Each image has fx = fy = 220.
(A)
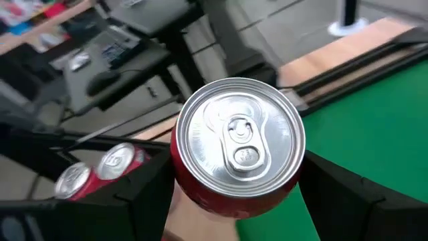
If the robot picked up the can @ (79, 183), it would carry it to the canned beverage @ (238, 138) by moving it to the right in the frame.
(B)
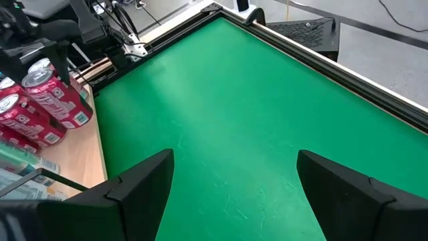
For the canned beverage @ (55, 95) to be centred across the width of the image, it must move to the right.
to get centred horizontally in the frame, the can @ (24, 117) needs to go right.
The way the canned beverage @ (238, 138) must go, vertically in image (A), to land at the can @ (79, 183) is down.
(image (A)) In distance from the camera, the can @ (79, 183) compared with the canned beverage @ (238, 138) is farther.
